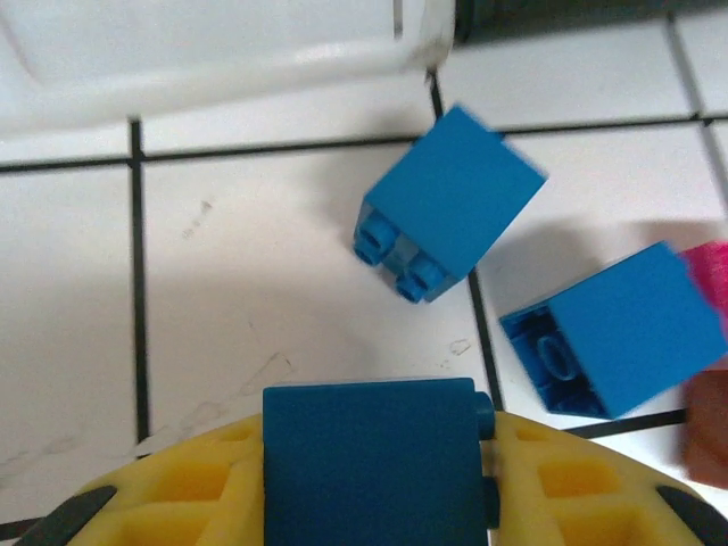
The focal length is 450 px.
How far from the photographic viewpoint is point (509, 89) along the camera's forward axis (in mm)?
160

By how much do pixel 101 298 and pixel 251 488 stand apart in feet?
0.30

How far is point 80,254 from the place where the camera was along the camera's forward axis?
0.13 m

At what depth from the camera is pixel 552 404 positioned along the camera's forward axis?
0.426 feet

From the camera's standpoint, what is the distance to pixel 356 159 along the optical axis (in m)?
0.15

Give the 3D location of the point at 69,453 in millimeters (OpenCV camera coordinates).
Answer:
(-77, 47, 118)

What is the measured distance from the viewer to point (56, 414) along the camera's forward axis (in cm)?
12.0

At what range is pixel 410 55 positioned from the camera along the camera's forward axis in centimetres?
12.3

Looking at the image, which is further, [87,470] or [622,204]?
[622,204]

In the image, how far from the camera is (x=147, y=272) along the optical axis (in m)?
0.13

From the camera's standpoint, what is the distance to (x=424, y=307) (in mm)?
137

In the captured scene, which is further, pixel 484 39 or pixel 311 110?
pixel 311 110

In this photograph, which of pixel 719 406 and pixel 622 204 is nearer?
pixel 719 406

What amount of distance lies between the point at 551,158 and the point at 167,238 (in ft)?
0.42

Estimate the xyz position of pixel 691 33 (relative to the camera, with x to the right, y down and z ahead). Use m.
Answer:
(0.129, -0.095, 0.175)

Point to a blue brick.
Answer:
(370, 444)

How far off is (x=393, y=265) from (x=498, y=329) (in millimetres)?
39

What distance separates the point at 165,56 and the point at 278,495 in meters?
0.10
